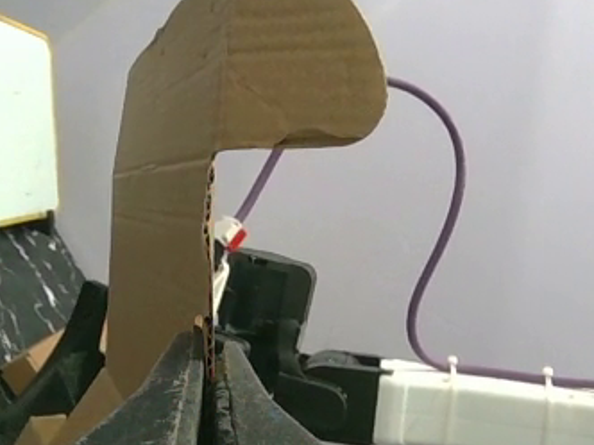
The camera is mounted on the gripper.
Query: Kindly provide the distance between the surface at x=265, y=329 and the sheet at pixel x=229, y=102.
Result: approx. 38.1 centimetres
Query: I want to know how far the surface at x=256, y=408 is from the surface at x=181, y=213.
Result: approx. 6.1 centimetres
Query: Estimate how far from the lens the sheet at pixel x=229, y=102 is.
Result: approx. 13.6 centimetres
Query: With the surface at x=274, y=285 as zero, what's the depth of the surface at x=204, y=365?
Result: approx. -39.1 centimetres
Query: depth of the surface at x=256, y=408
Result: approx. 10.1 centimetres
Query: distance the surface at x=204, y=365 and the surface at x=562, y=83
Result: approx. 77.6 centimetres
